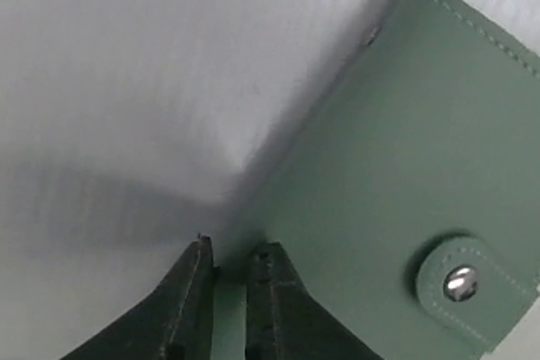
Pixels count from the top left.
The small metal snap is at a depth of 16.5 centimetres.
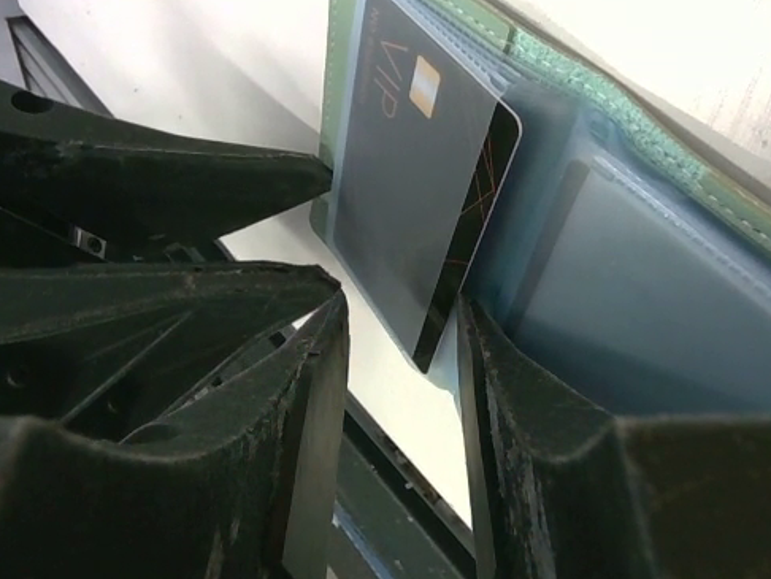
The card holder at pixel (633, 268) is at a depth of 10.6 centimetres.
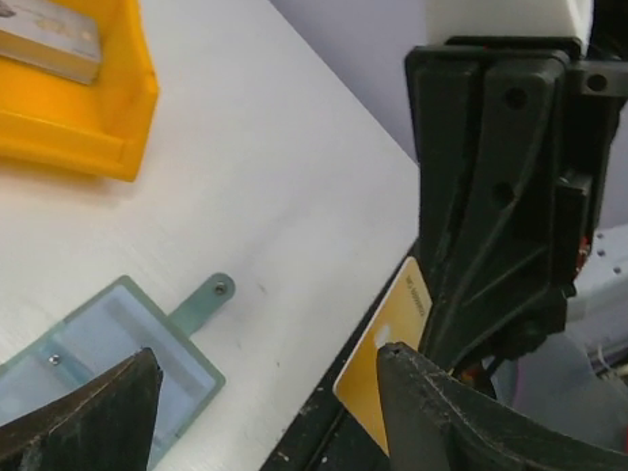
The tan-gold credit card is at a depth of 18.4 centimetres.
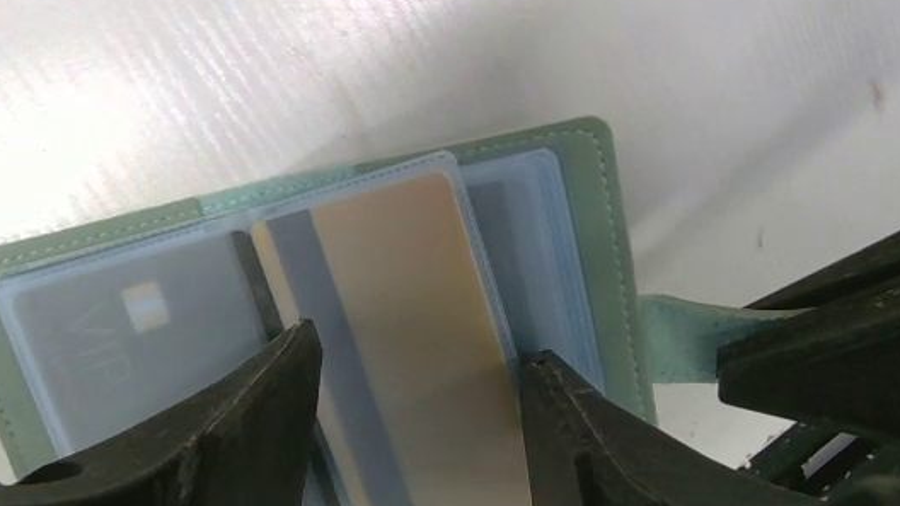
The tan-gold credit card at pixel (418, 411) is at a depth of 15.7 centimetres.
